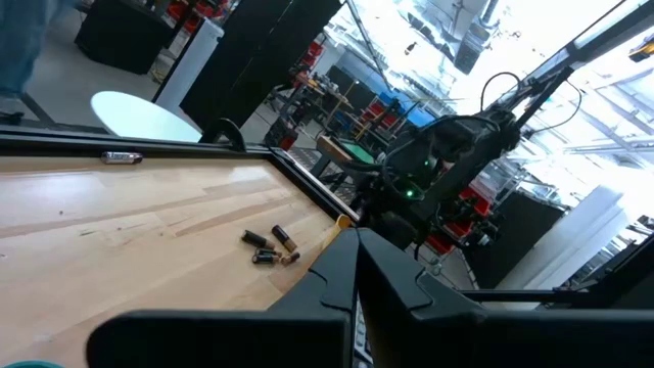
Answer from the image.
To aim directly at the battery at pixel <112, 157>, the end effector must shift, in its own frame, down.
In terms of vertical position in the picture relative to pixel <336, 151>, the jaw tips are further down.
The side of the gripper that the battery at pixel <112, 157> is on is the left.
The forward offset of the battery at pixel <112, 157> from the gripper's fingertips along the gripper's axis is 286 mm.
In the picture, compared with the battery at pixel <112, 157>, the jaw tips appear lower.
